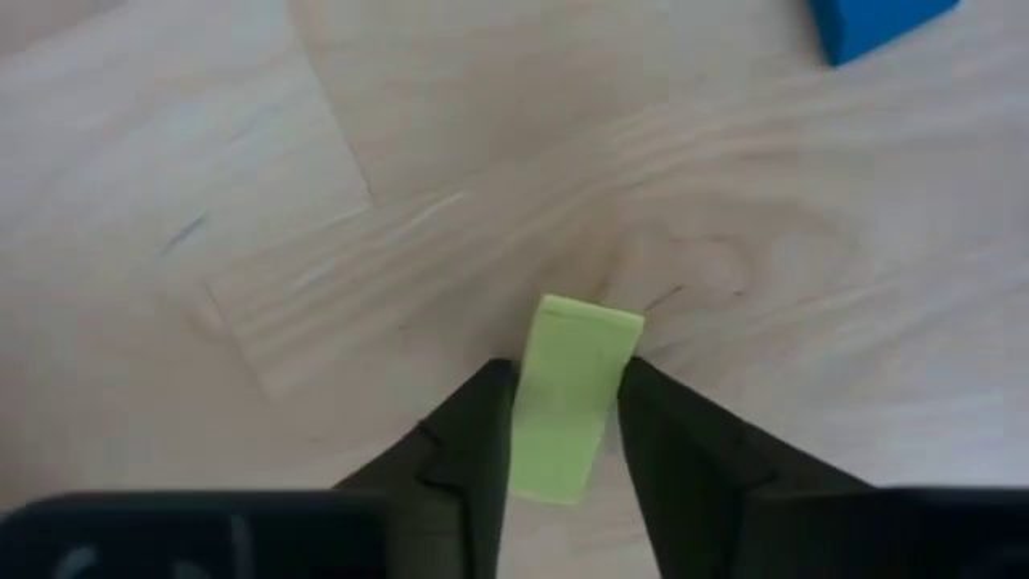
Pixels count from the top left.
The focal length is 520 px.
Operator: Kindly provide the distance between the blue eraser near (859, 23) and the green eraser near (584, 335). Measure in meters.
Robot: around 0.069 m
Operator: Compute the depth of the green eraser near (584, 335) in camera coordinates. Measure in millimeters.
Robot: around 93 mm
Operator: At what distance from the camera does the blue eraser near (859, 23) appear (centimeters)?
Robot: around 8.5 cm
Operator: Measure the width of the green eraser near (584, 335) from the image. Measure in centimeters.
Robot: around 1.7 cm
